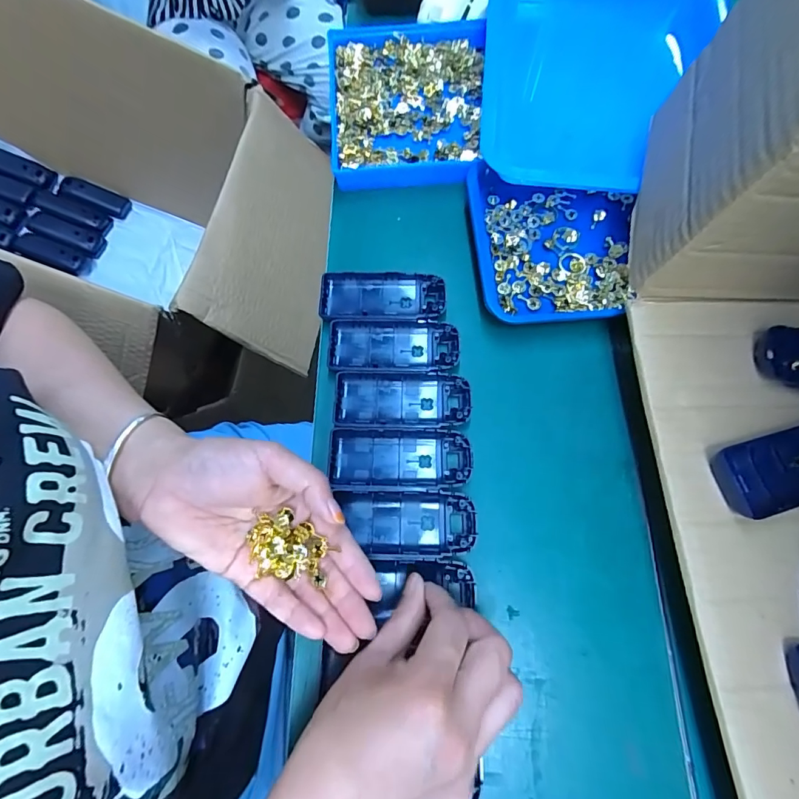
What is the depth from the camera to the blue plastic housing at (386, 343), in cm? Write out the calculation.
Opposite edges: (329, 345), (459, 347)
Real size parallel to the image plane ≈ 10.7 cm
Size in pixels = √((459 - 329)² + (347 - 345)²) = 130 px
Focal length ≈ 430 px
Distance from the camera = focal length × real size / size in pixels = 430 × 10.7 / 130 = 35.4 cm
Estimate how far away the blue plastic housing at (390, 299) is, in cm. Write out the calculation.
Opposite edges: (320, 296), (445, 296)
Real size parallel to the image plane ≈ 10.7 cm
Size in pixels = 445 - 320 = 125 px
Distance from the camera = focal length × real size / size in pixels = 430 × 10.7 / 125 = 36.8 cm
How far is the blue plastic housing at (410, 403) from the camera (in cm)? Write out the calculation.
Opposite edges: (335, 399), (471, 401)
Real size parallel to the image plane ≈ 10.7 cm
Size in pixels = √((471 - 335)² + (401 - 399)²) = 136 px
Distance from the camera = focal length × real size / size in pixels = 430 × 10.7 / 136 = 33.8 cm
